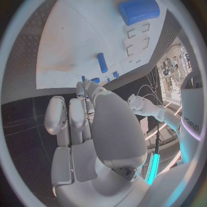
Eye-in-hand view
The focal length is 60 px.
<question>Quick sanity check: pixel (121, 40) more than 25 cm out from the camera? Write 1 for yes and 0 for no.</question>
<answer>0</answer>
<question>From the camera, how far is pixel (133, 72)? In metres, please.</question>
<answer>0.360</answer>
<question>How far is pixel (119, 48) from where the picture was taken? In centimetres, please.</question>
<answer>13.1</answer>
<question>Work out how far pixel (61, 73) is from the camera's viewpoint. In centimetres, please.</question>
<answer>15.0</answer>
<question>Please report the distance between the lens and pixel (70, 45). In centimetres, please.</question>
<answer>7.7</answer>
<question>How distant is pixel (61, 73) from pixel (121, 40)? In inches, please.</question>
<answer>7.4</answer>
